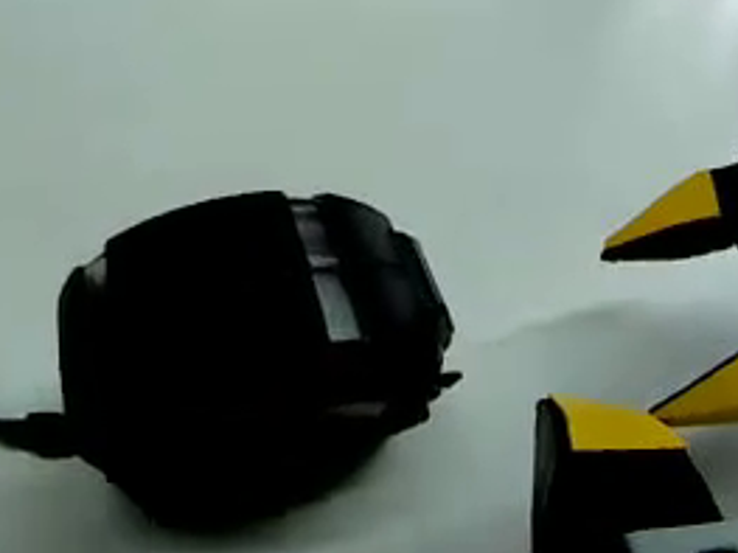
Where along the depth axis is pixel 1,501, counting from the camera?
5.4 inches

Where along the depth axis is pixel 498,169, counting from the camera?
10.8 inches

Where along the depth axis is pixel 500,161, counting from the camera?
11.0 inches

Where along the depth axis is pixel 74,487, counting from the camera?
5.8 inches

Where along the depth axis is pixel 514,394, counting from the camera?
8.4 inches

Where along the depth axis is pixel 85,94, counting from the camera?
8.8 inches

